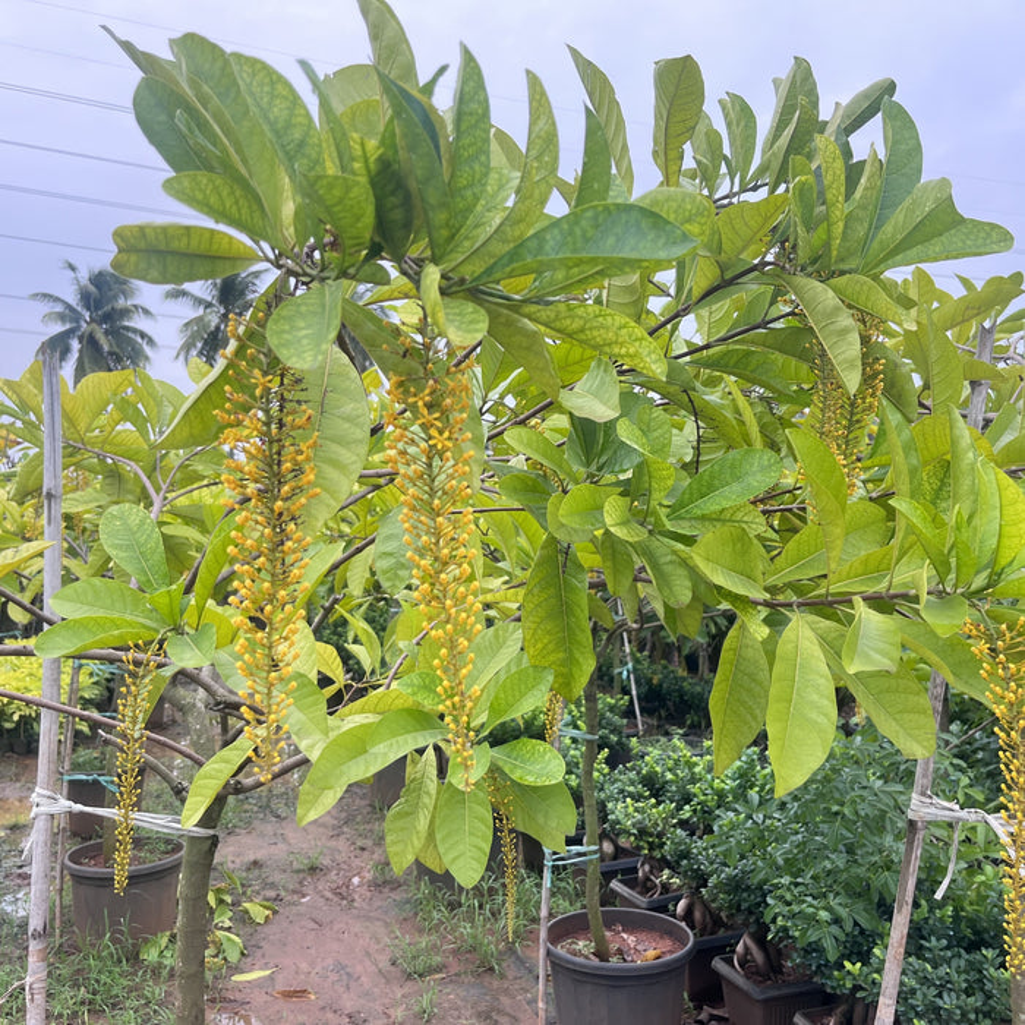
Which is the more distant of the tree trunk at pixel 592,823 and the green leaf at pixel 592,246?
the tree trunk
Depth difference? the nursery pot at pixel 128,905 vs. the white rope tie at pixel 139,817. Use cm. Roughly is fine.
179 centimetres
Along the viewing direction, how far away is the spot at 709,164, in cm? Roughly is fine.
194 centimetres
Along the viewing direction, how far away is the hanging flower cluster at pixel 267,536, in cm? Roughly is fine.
142 centimetres
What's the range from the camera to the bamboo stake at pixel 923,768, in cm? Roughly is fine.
209 centimetres
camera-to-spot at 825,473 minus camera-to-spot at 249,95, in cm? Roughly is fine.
26 centimetres
